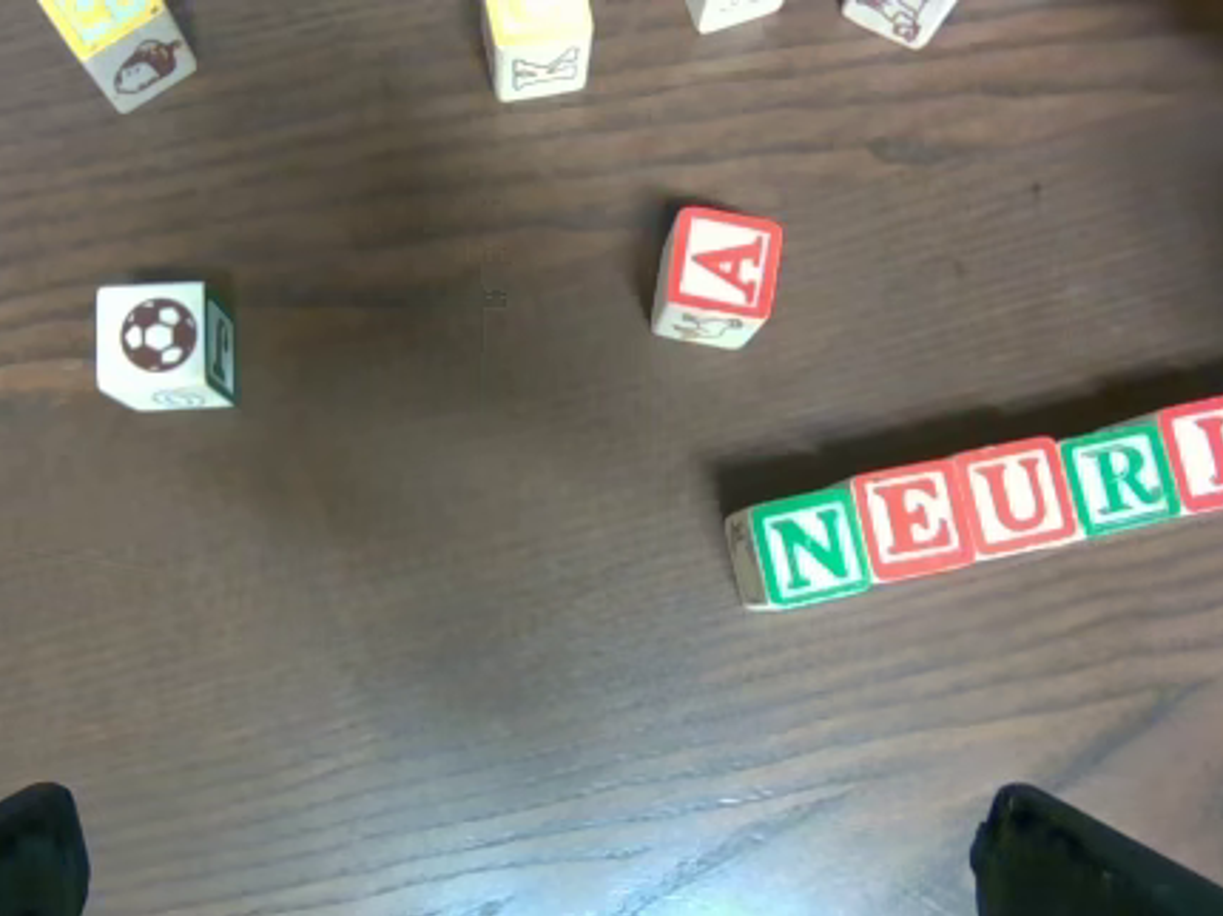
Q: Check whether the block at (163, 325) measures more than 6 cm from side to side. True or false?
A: False
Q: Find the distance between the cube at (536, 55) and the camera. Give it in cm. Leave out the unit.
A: 27.3
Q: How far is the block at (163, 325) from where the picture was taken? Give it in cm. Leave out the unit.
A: 25.4
